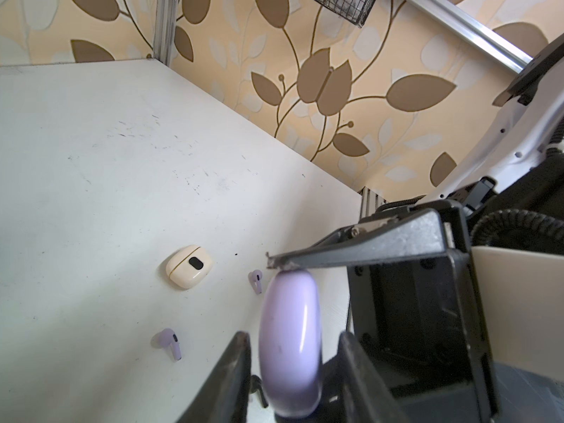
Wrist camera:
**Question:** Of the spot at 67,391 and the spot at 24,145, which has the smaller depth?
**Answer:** When the spot at 67,391 and the spot at 24,145 are compared by distance to the camera, the closer is the spot at 67,391.

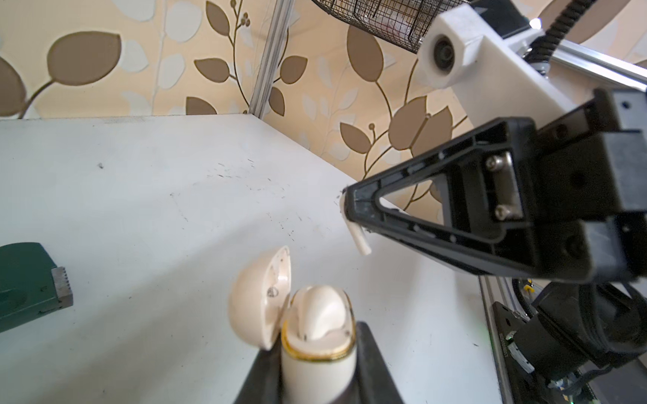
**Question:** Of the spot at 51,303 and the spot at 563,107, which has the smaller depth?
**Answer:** When the spot at 51,303 and the spot at 563,107 are compared by distance to the camera, the closer is the spot at 563,107.

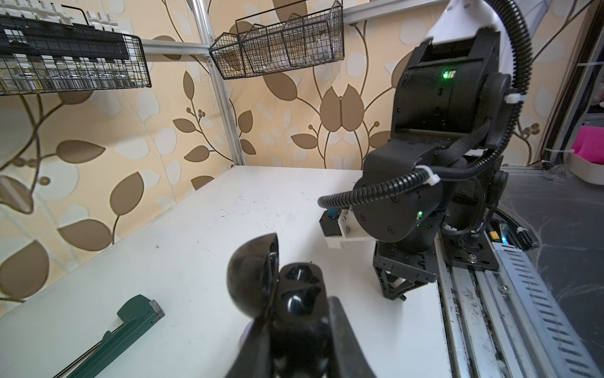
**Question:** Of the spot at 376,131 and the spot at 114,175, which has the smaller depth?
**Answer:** When the spot at 376,131 and the spot at 114,175 are compared by distance to the camera, the closer is the spot at 114,175.

